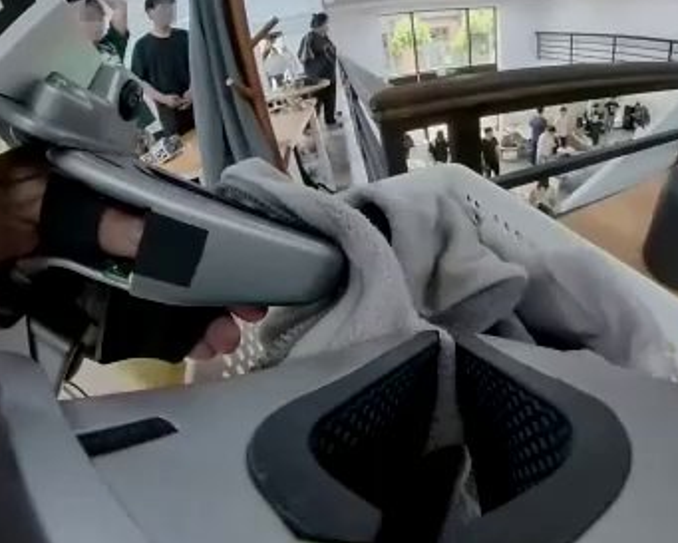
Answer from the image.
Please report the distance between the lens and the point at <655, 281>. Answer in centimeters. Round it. It's roughly 28 cm from the lens.
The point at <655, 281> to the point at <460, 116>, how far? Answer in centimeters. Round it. Somewhere around 42 cm.
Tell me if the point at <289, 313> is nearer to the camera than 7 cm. no
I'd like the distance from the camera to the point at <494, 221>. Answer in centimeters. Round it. Somewhere near 23 cm.
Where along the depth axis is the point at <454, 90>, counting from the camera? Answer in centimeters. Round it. About 42 cm.
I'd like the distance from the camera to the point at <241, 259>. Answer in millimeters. About 106 mm.
